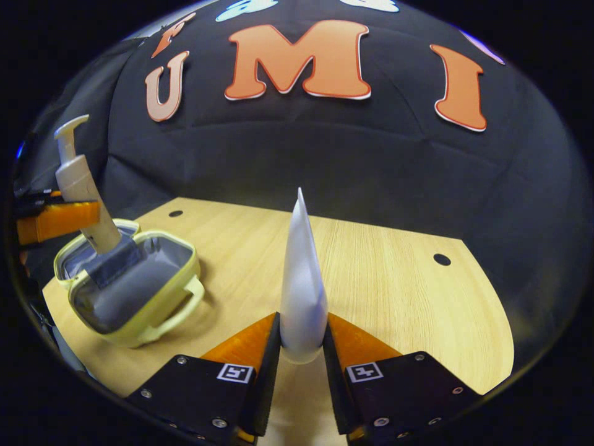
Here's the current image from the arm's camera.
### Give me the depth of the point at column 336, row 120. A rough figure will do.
40 centimeters

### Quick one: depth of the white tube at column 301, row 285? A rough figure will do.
10 centimeters

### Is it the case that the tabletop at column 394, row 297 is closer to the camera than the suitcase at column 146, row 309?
no

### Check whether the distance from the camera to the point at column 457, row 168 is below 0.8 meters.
yes

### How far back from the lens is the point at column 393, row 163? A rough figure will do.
43 centimeters

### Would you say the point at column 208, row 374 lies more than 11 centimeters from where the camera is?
no

